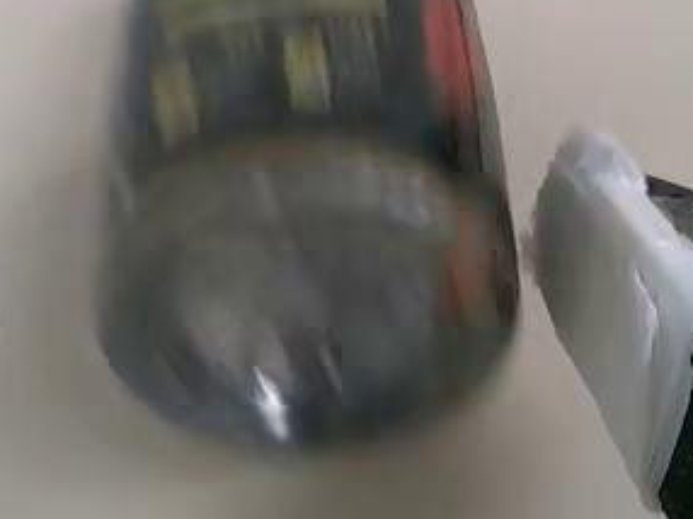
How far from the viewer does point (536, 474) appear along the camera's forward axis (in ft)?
0.57

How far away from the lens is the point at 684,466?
0.09m

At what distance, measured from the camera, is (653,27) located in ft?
0.78

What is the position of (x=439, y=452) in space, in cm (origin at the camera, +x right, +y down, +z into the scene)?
(1.7, 3.5, 17.8)

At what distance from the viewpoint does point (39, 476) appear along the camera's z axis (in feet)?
0.59

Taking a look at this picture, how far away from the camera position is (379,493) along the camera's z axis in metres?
0.17

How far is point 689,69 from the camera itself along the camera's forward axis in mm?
229

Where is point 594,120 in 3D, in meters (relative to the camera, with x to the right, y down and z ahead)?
(0.057, -0.032, 0.221)

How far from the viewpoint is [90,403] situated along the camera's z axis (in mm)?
187

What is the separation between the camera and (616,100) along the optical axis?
224mm

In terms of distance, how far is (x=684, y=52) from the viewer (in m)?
0.23
